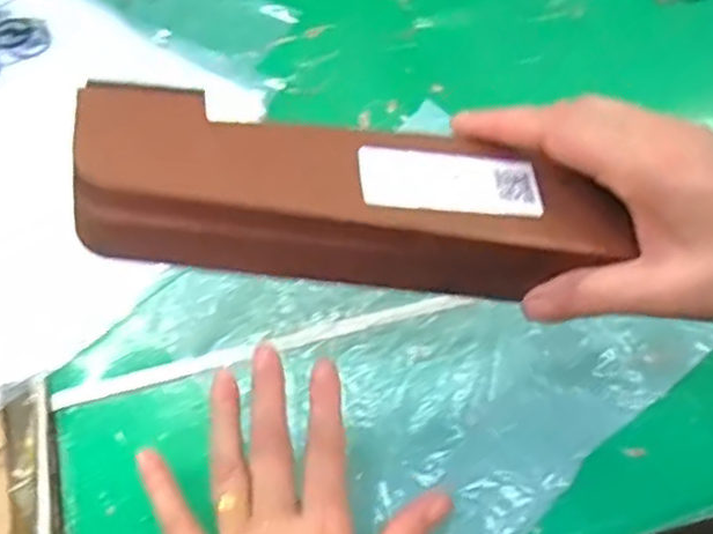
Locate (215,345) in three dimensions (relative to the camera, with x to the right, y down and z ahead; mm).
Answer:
(-82, 46, 469)

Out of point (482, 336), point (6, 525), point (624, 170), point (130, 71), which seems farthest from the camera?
point (130, 71)

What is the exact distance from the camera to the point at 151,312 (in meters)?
0.48

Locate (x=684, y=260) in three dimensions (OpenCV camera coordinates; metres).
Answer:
(0.133, -0.003, 0.330)

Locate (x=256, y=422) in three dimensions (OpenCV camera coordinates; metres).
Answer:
(-0.049, 0.076, 0.389)

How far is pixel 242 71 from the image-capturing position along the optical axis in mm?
581

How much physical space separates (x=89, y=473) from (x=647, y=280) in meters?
0.30

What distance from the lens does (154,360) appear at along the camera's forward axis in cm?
46.5

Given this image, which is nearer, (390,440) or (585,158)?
(585,158)

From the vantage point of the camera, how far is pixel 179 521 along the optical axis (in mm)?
378

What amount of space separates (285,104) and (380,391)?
22.8cm

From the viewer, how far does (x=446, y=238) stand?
0.34m

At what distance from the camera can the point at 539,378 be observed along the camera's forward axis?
456 mm

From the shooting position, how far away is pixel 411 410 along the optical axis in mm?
444

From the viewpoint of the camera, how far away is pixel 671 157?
327 mm

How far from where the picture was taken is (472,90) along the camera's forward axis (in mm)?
573

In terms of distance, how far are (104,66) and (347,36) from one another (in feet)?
0.59

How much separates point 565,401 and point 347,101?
10.13 inches

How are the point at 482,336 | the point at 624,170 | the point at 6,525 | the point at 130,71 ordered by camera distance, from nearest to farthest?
the point at 624,170 → the point at 6,525 → the point at 482,336 → the point at 130,71

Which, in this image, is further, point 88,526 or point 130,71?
point 130,71

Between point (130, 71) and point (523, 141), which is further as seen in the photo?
point (130, 71)

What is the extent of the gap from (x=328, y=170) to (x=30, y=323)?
0.24m

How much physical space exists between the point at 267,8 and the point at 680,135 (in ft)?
1.23
